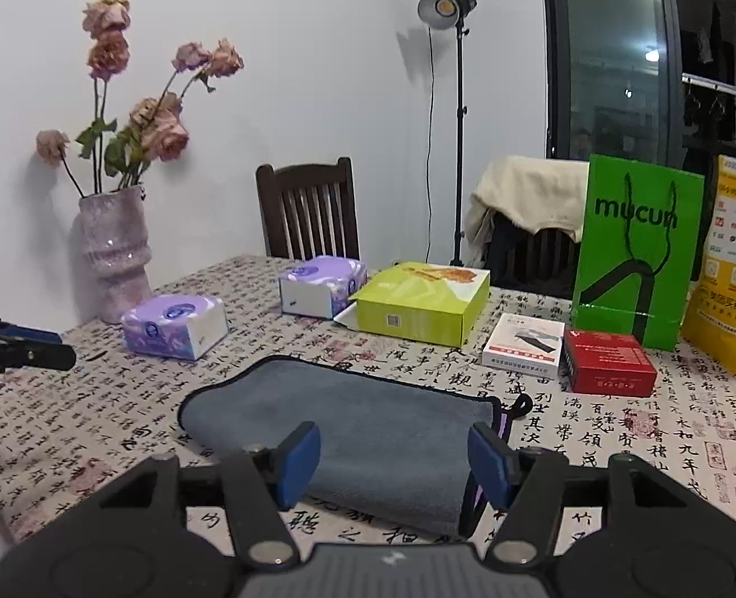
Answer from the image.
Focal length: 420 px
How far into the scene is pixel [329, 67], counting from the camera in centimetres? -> 125.8 cm.
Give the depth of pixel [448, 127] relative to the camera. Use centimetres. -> 177.5 cm.
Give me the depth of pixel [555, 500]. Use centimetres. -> 6.5 cm.
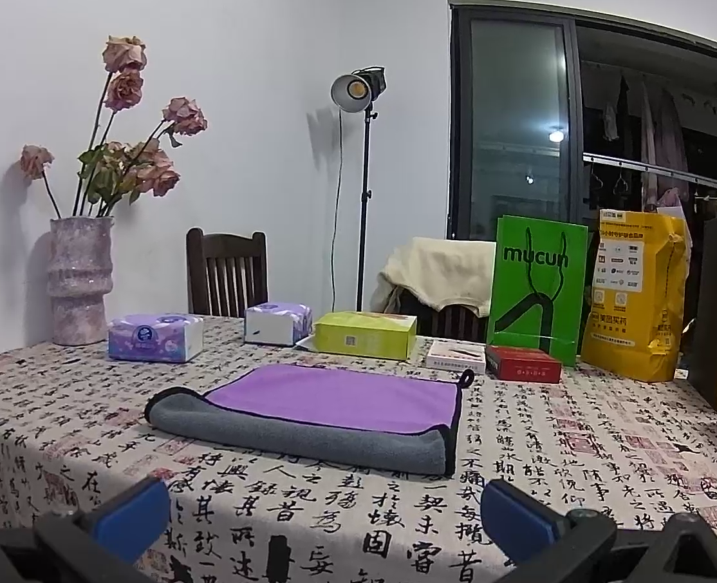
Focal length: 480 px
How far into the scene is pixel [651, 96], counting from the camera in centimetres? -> 297.1 cm.
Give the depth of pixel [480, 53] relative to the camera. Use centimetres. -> 231.5 cm.
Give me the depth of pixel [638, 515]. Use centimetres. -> 30.2 cm.
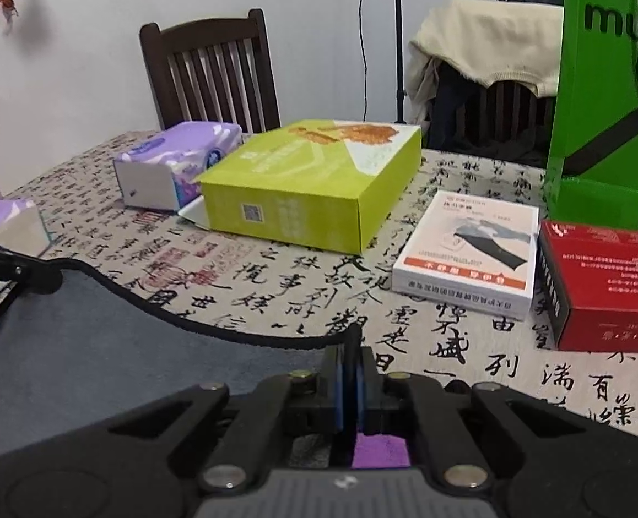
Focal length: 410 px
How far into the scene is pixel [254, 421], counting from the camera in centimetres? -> 7.2 cm.
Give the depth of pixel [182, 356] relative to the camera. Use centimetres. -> 22.3 cm.
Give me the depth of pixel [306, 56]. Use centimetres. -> 131.4 cm.
